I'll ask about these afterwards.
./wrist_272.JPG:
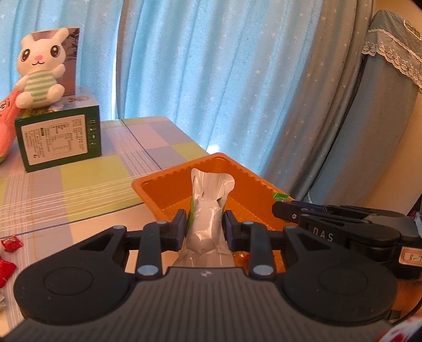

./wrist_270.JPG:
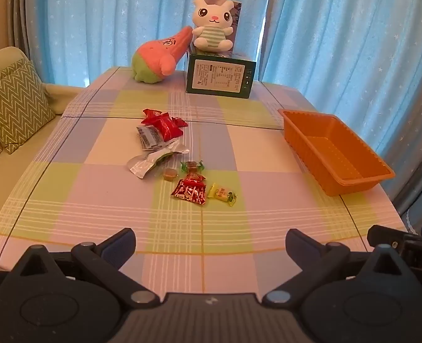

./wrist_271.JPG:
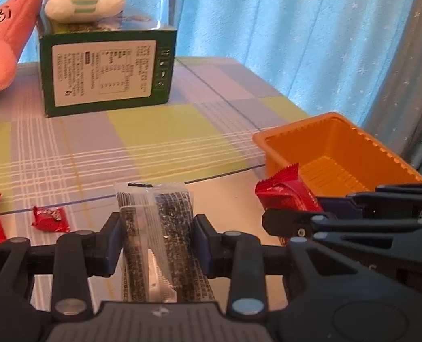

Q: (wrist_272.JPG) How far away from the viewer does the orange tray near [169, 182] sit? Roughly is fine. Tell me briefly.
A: Somewhere near 330 mm.
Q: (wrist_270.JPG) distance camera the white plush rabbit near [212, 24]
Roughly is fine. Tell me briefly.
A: Close to 582 mm.
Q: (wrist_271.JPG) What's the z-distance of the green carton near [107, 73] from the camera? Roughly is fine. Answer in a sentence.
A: Its depth is about 397 mm.
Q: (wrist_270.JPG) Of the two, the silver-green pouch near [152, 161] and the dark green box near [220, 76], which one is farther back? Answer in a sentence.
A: The dark green box, it's more distant.
